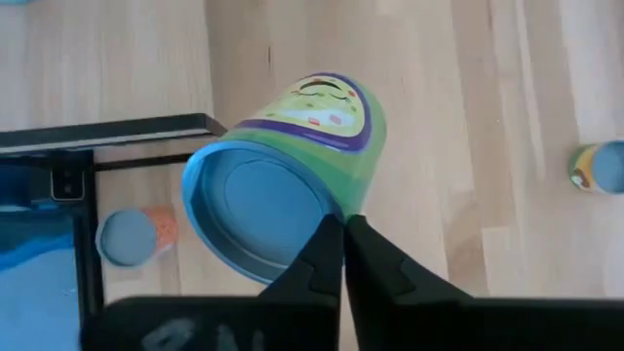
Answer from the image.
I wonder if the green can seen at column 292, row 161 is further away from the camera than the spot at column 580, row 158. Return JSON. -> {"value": false}
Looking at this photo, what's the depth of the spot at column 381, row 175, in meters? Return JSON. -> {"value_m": 0.393}
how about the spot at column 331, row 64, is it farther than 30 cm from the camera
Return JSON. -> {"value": true}
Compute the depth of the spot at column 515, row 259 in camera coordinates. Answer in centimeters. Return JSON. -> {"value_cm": 38.9}
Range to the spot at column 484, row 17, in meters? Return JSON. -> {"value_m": 0.404}
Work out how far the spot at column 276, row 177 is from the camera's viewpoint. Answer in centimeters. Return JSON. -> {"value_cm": 12.3}
